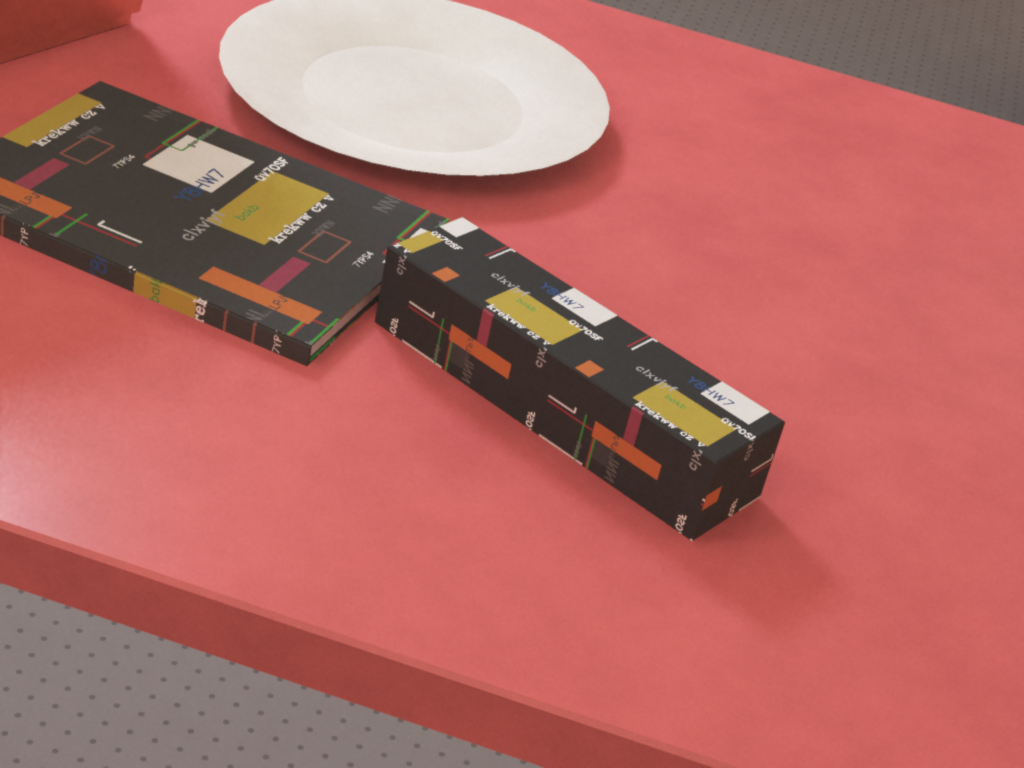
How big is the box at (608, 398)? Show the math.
True span ≈ 18.7 cm
Endpoints: (386, 257), (760, 495)
Span in the image = √((760 - 386)² + (495 - 257)²) = 443 px
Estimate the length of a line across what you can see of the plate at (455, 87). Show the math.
True span ≈ 20.3 cm
Endpoints: (233, 87), (601, 87)
Span in the image = 601 - 233 = 368 px
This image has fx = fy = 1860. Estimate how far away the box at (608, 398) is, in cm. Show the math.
Distance = focal length · true span / span in the image = 1860 · 18.7 / 443 = 78.5 cm
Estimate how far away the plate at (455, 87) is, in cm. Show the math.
Distance = focal length · true span / span in the image = 1860 · 20.3 / 368 = 102.6 cm
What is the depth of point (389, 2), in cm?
105.2
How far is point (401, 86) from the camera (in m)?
0.993
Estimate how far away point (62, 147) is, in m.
0.864
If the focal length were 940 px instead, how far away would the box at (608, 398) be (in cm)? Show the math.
Distance = focal length · true span / span in the image = 940 · 18.7 / 443 = 39.7 cm
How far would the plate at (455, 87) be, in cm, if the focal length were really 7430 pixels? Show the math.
Distance = focal length · true span / span in the image = 7430 · 20.3 / 368 = 409.9 cm
